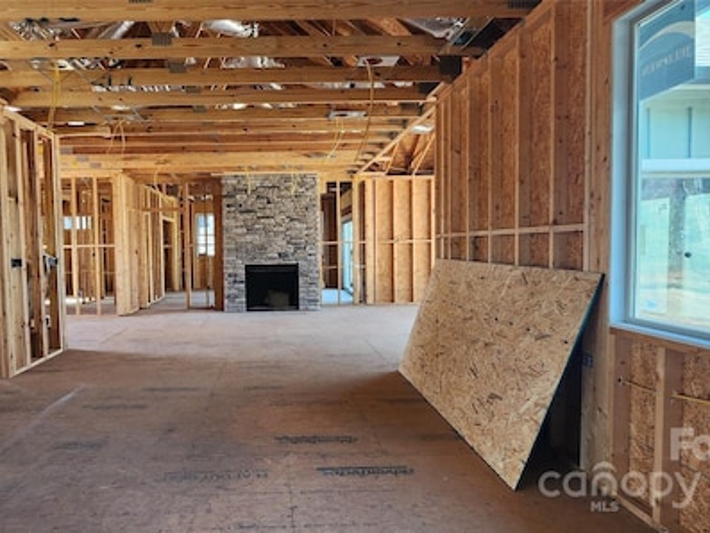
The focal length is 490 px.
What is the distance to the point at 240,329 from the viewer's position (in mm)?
7989

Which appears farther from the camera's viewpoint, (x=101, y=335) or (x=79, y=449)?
(x=101, y=335)

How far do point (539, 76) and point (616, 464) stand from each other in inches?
97.3

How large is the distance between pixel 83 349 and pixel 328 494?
5.07 m

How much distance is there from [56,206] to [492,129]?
546cm

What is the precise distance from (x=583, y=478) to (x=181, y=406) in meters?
3.01

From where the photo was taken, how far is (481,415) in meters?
3.52

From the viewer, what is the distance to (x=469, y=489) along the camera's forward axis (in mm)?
2927

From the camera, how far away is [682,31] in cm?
278

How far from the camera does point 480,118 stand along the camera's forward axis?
4548 millimetres

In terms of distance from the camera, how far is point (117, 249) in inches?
382

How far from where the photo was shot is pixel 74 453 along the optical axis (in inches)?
121

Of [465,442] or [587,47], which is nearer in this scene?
[587,47]

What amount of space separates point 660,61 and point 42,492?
13.7 ft

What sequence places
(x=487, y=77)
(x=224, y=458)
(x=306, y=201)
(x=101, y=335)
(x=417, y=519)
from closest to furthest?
(x=417, y=519)
(x=224, y=458)
(x=487, y=77)
(x=101, y=335)
(x=306, y=201)

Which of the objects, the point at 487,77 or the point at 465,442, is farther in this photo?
the point at 487,77

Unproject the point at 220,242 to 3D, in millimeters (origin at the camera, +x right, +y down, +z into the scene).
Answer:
(-3060, -544, 10617)

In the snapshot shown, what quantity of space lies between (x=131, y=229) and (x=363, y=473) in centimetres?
896

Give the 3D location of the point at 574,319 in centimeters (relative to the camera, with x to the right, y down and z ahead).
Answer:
(124, 31, 303)

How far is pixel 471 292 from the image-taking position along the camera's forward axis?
174 inches

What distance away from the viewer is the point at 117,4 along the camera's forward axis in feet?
10.5

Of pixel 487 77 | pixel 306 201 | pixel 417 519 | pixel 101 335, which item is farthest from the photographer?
pixel 306 201

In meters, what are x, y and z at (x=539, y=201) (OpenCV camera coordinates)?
(1.24, -0.45, 3.58)
